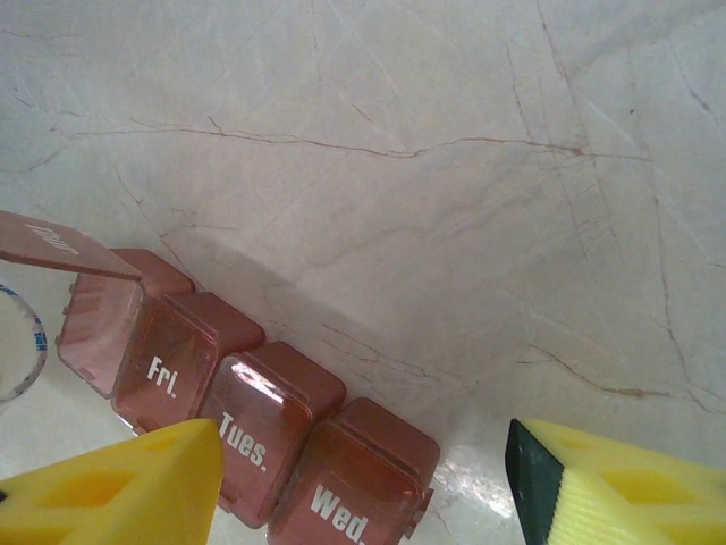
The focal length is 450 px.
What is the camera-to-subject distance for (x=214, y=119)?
132 mm

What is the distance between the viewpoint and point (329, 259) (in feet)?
0.398

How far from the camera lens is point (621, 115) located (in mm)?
93

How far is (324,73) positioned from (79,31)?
0.319 ft

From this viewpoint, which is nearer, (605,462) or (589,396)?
(605,462)

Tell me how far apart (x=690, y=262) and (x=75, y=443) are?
7.97 inches

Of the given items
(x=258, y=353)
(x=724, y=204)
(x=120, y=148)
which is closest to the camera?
(x=724, y=204)

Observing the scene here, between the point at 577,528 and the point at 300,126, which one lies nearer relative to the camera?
the point at 577,528

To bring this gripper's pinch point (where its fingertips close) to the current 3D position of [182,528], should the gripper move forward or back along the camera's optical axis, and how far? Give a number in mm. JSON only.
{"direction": "back", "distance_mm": 18}

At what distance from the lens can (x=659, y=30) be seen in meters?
0.089

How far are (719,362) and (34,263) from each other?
0.140m

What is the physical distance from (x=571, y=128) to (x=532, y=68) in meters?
0.016

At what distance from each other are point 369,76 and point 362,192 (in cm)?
2.9

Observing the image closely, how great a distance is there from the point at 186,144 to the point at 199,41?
31mm

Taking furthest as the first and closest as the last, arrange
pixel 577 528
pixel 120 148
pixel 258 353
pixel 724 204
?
pixel 120 148, pixel 258 353, pixel 724 204, pixel 577 528

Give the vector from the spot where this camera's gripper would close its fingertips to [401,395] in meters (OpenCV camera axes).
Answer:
(0.010, -0.003, 0.023)

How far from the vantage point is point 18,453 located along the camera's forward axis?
0.181 m

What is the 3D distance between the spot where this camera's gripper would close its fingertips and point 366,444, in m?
0.005

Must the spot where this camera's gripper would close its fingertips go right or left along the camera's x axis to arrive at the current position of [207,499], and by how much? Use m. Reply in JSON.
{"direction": "left", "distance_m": 0.031}

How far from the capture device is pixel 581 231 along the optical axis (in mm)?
97

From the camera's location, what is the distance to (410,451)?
0.101m

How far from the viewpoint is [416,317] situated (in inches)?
4.45

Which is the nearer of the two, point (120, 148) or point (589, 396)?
point (589, 396)

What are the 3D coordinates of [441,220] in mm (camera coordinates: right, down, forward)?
(21, -13, 109)

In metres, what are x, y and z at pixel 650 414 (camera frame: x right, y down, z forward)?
(0.063, 0.030, 0.095)

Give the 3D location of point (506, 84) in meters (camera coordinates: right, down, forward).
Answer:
(0.034, -0.043, 0.101)

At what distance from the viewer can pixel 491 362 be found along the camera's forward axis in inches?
4.21
